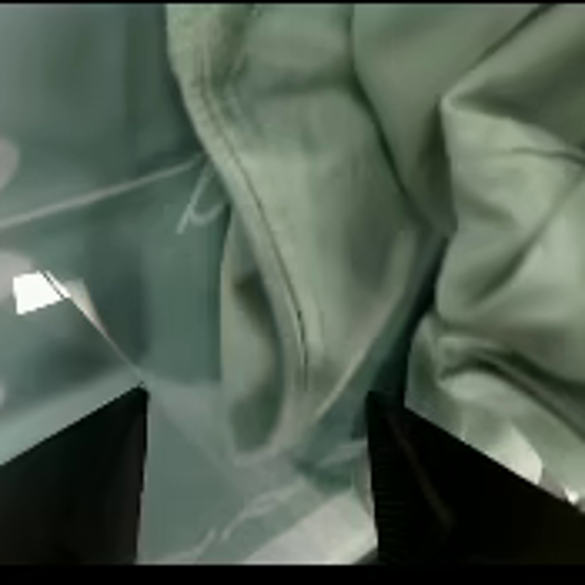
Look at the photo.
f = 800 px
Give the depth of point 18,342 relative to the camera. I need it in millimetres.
148 millimetres
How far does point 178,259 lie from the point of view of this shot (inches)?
6.5 inches
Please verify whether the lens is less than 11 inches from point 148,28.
yes
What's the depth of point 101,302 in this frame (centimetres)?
15.6 centimetres
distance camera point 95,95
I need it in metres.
0.137 metres
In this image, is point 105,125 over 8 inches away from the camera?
no
